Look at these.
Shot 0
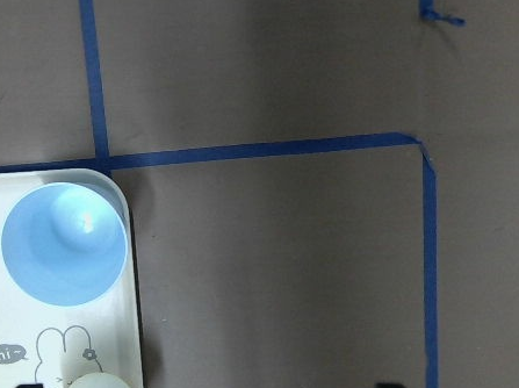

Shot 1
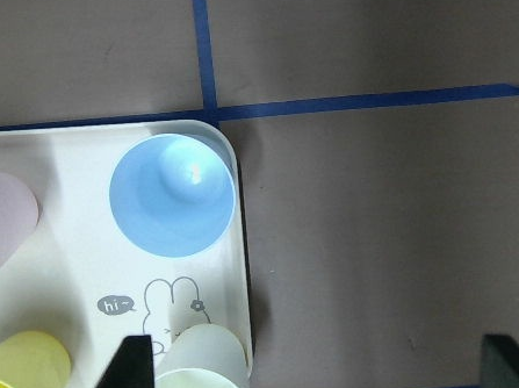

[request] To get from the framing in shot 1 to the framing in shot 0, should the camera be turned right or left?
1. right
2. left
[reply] 1
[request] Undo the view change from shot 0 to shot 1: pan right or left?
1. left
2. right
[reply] 2
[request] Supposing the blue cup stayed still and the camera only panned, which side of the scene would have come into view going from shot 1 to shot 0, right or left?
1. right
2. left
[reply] 1
